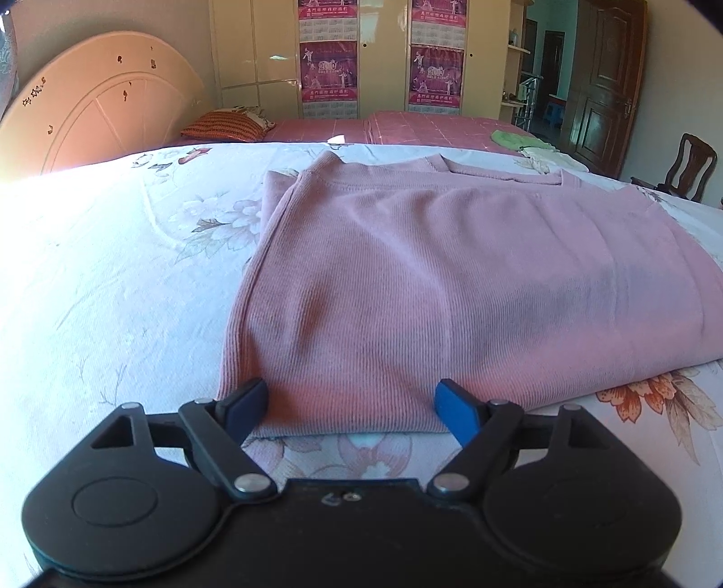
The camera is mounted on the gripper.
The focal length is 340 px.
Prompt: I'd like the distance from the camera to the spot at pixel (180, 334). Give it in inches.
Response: 6.9

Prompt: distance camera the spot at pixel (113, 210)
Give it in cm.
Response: 27.6

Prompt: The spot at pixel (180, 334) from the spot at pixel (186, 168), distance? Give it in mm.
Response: 260

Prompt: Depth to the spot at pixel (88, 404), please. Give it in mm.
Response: 136

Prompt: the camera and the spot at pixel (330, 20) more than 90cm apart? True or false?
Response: True.

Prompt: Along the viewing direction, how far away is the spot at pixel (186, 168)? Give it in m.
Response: 0.337

